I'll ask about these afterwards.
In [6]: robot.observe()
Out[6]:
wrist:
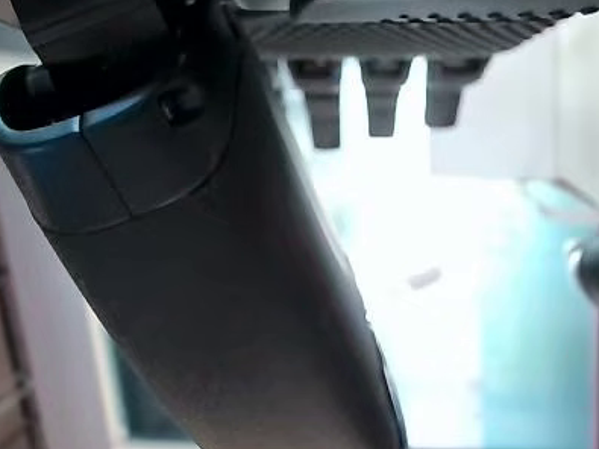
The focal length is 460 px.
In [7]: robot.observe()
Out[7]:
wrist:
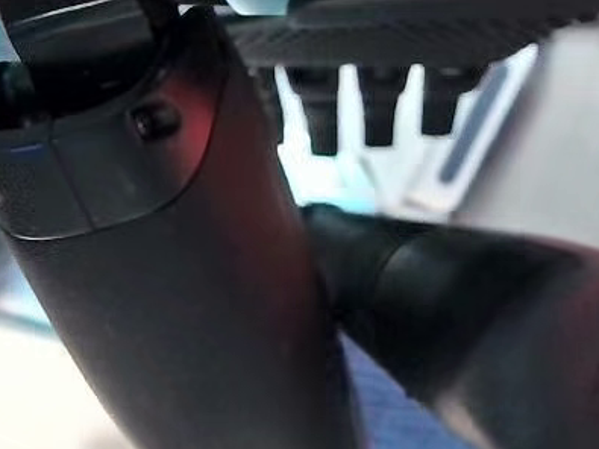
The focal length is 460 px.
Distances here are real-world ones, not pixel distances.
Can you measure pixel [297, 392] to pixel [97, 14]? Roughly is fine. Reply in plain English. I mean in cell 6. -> roughly 61 mm
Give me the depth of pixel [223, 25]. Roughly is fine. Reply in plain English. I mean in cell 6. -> Roughly 60 mm from the viewpoint.
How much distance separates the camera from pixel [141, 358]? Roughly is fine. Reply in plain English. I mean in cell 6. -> It's 72 mm away.
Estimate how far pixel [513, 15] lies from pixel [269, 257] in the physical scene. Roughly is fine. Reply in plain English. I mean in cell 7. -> I'd say 47 mm.
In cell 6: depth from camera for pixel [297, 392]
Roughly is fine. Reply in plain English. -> The depth is 76 mm.
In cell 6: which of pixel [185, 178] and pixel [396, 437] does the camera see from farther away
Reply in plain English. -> Probably pixel [396, 437].
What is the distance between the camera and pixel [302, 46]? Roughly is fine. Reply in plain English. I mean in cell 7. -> The camera is 77 mm from pixel [302, 46].
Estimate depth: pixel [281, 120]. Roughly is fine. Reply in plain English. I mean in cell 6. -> That's 66 mm.
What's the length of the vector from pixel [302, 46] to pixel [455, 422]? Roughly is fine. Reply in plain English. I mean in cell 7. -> About 68 mm apart.
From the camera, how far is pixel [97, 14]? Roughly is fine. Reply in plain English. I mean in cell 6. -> The camera is 54 mm from pixel [97, 14].
